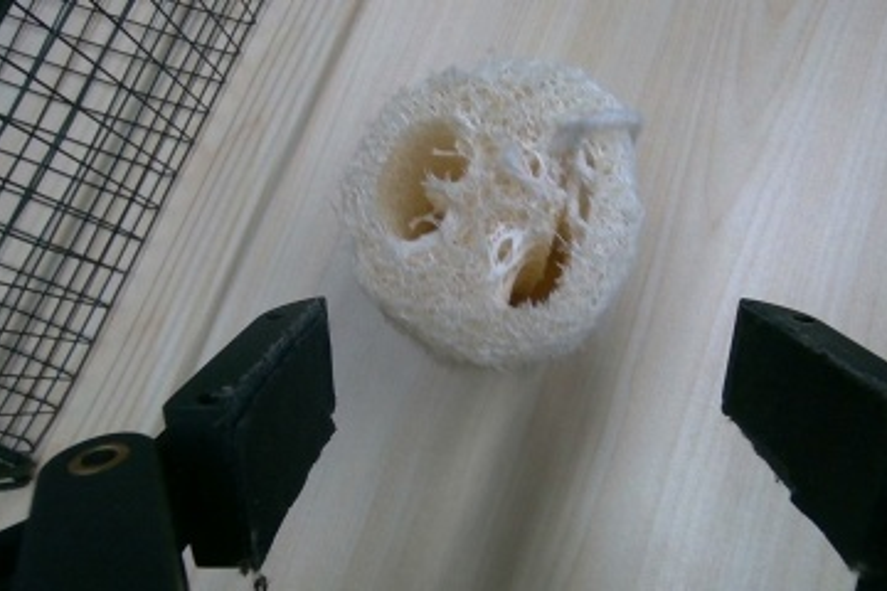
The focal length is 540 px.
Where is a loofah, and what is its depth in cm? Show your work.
Position in the image: (491, 213)
Edge pixels: (492, 65), (492, 365)
Span in pixels = 365 - 65 = 300 px
Physical span ≈ 5.9 cm
Distance from the camera = focal length × physical span / span in pixels = 540 × 5.9 / 300 = 10.6 cm
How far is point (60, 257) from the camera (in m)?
0.193
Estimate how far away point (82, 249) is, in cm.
19.4
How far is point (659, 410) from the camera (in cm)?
17.0
